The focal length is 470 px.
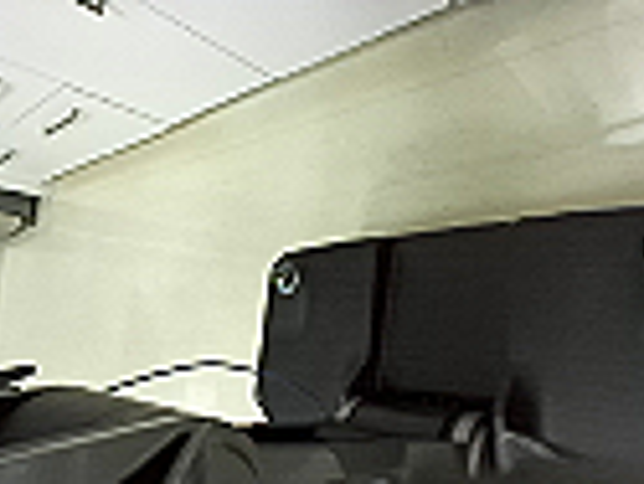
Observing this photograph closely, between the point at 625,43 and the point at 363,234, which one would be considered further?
the point at 363,234

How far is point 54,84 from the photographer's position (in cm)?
128.4

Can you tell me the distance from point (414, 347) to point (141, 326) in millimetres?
1231

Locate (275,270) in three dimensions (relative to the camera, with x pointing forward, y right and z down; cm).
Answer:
(85.1, -8.5, 5.2)

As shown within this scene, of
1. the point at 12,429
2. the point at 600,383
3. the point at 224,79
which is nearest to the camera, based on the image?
the point at 12,429

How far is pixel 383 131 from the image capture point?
108.8 cm

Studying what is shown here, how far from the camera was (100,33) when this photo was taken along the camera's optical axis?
103.2 centimetres

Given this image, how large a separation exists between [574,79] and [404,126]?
33.3cm

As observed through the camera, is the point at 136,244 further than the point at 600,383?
Yes

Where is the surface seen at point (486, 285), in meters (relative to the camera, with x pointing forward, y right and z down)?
(0.644, 0.222, 0.059)

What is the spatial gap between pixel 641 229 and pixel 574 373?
0.561 ft

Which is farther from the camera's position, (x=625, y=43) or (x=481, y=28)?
(x=481, y=28)

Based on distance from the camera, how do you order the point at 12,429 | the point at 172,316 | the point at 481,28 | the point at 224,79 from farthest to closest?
the point at 172,316, the point at 224,79, the point at 481,28, the point at 12,429

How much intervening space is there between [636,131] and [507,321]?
0.461m

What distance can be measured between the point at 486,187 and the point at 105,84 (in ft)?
3.429

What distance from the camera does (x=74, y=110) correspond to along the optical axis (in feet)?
4.777

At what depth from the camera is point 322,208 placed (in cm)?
117.3

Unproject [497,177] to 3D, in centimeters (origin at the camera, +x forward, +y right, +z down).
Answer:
(91.3, 33.5, -12.4)

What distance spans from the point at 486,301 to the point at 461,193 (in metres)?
0.366

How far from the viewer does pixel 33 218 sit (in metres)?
2.494

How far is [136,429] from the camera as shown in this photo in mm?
217

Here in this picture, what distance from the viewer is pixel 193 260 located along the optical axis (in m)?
1.487

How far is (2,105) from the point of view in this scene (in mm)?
1427
